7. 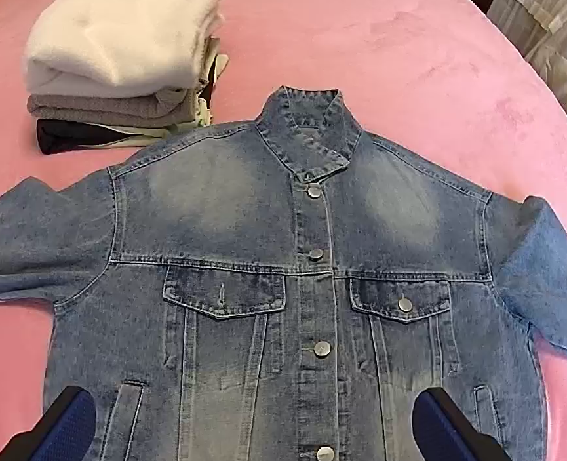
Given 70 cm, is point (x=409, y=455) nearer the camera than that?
yes
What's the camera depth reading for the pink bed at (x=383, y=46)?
78.0 cm
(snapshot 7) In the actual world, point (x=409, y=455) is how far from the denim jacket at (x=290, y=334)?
17.1 cm
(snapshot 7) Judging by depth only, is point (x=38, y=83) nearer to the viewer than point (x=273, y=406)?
no
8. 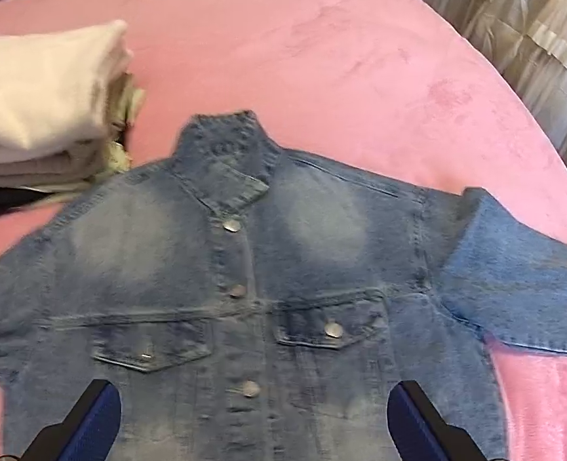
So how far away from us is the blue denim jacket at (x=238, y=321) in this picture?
42.1 cm
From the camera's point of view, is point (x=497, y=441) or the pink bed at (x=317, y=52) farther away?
the pink bed at (x=317, y=52)
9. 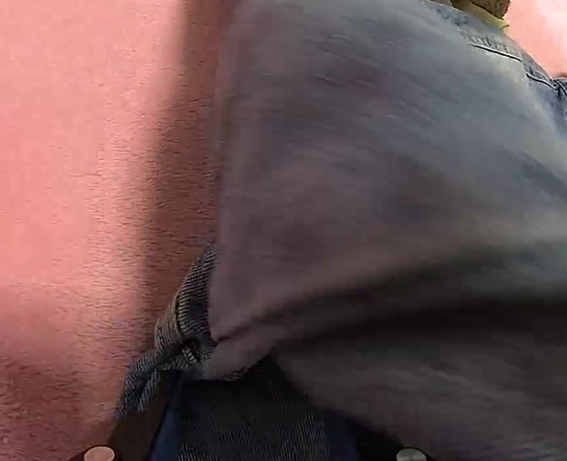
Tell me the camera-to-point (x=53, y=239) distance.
11.2 cm
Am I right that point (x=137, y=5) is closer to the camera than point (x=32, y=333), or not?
no
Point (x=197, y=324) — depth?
10.6 cm
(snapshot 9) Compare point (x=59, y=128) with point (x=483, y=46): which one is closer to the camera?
point (x=59, y=128)
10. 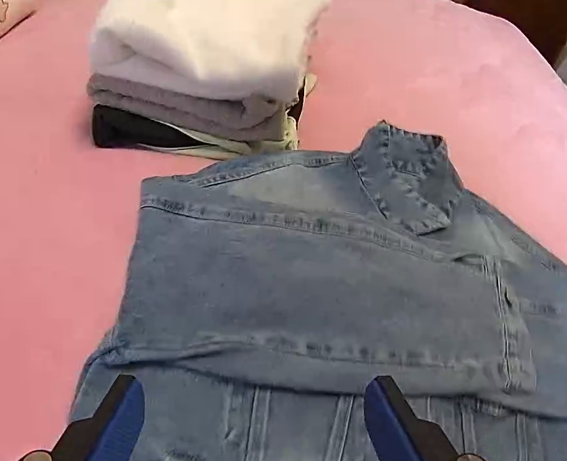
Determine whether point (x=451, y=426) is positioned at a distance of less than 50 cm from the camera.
yes
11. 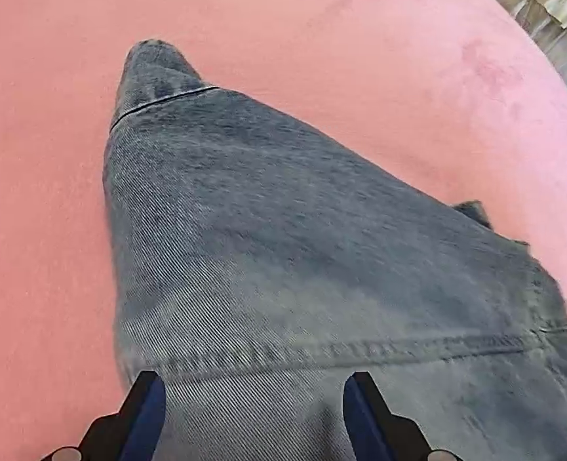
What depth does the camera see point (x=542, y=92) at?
46.6 cm
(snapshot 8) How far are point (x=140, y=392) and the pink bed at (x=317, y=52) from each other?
69.2 cm
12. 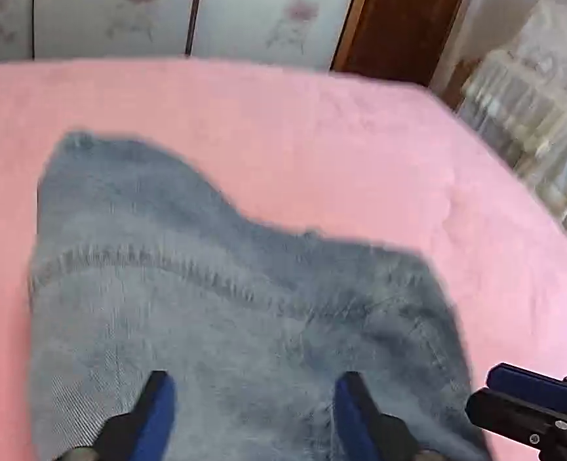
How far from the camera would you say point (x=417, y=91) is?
133.1 cm
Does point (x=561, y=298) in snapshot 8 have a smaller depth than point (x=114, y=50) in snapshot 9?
no
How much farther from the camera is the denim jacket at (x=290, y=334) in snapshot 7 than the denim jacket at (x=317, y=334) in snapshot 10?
5.2 cm
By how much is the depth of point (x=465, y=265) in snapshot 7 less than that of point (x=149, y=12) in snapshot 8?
42.9 cm
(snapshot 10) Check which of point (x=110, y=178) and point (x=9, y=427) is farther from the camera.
point (x=110, y=178)
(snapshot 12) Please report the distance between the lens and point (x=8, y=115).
71.2 cm
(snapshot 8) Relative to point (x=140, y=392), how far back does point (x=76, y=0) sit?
63.9 cm
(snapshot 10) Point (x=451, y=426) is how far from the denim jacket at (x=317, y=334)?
14.9 cm
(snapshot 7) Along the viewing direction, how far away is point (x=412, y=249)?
47.2 cm
